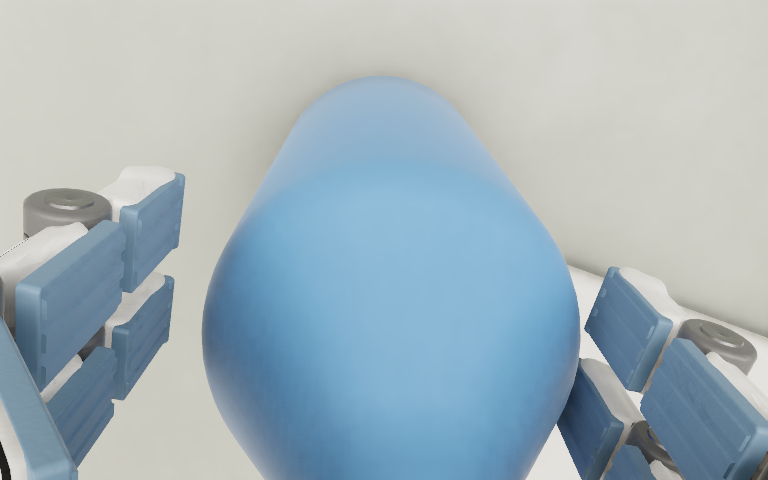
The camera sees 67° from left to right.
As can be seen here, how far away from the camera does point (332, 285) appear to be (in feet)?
0.379

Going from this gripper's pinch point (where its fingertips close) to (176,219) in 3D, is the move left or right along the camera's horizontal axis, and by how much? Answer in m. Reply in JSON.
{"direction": "left", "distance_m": 0.049}

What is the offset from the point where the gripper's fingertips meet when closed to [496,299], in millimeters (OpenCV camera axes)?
(23, -7, -30)

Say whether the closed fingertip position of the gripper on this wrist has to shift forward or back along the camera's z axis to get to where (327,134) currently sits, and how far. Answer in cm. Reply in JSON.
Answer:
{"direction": "forward", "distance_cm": 2.9}

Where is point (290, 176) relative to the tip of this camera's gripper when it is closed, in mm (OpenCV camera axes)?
(-24, -35, 0)

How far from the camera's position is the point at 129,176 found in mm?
129

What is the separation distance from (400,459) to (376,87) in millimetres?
180

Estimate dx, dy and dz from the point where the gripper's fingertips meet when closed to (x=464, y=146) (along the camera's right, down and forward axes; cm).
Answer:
(2.4, -4.6, 2.2)

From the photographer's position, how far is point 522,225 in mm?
133

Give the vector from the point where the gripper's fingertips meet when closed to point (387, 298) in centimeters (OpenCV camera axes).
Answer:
(0.1, -0.8, -3.6)

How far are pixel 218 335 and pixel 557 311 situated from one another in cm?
7.7

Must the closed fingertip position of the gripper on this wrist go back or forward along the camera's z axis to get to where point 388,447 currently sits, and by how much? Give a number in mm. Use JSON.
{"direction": "back", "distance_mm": 53}

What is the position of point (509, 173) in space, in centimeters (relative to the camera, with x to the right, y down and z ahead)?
(6.6, -3.5, 30.7)

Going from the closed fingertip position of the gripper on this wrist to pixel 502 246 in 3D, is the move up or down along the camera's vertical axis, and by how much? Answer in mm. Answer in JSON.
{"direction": "up", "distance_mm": 18}

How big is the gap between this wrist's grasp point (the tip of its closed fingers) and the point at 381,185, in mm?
36

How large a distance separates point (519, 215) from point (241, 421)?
7.7cm

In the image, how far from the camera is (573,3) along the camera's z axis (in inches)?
10.84

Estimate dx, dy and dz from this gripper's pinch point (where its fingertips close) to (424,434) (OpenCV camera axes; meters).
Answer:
(0.007, 0.013, -0.051)

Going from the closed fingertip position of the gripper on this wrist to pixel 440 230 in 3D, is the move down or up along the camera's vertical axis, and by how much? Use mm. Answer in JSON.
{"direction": "up", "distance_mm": 21}

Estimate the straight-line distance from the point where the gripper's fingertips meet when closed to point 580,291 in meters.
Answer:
0.194
